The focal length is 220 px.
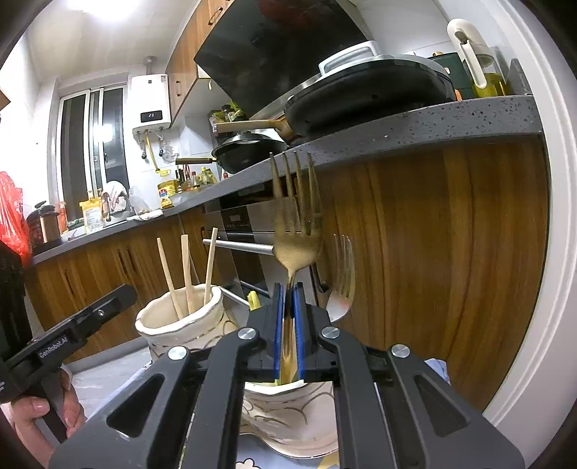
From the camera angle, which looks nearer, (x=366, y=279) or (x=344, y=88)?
(x=344, y=88)

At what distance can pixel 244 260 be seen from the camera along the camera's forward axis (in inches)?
27.83

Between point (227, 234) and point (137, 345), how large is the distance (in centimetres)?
105.3

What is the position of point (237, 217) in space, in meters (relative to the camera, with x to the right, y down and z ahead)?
(-0.149, -0.058, 0.660)

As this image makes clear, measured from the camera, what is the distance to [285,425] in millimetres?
104

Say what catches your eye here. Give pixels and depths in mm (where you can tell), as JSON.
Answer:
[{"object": "silver metal fork", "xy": [343, 284]}, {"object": "gold metal fork", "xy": [297, 231], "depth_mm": 124}]

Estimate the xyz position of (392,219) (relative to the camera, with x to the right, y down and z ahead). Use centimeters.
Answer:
(15.5, -2.4, 29.7)

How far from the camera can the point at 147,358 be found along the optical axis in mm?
985

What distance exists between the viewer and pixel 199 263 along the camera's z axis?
1.152 metres

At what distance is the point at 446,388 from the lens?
43 millimetres

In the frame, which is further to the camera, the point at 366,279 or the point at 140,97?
the point at 140,97

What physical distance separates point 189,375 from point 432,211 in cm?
30.4

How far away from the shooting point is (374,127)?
246 millimetres

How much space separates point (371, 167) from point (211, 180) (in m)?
1.543

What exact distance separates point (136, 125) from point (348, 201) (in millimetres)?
1807

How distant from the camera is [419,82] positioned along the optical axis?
19.8 centimetres

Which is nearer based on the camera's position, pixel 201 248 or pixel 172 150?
pixel 201 248

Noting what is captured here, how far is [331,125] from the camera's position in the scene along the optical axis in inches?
11.73
